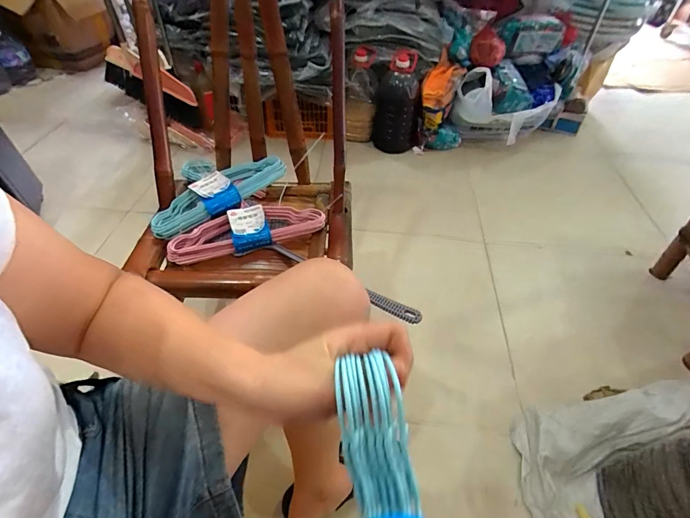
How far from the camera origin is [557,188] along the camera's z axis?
1.42 metres

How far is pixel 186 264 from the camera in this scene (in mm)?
650

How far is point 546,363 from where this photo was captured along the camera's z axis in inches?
34.58

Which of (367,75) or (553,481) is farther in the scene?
(367,75)

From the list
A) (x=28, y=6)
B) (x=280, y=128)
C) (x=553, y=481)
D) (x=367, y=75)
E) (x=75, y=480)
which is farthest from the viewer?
(x=28, y=6)

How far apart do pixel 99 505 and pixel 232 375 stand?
20.3cm

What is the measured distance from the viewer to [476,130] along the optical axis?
5.067 ft

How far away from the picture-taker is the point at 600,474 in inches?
26.66

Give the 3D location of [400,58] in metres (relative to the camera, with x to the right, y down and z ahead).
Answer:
(0.208, -0.759, 1.367)

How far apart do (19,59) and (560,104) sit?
2.73 m

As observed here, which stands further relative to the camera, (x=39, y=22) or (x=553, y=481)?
(x=39, y=22)

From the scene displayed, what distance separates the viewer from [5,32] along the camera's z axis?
5.997 ft

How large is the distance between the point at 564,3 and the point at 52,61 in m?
2.85

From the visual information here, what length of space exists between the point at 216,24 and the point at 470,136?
1.19 metres

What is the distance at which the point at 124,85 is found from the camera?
1.45m

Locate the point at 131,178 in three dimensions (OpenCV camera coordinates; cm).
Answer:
(-86.5, -32.6, 144.5)

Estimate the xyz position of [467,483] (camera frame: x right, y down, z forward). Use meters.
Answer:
(0.245, 0.452, 0.707)

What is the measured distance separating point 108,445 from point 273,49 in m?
0.71

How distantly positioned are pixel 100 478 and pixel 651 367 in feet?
3.66

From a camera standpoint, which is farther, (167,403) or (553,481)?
(553,481)

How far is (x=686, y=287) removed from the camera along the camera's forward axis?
1.08 meters

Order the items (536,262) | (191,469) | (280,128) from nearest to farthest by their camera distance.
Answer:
(191,469) → (536,262) → (280,128)
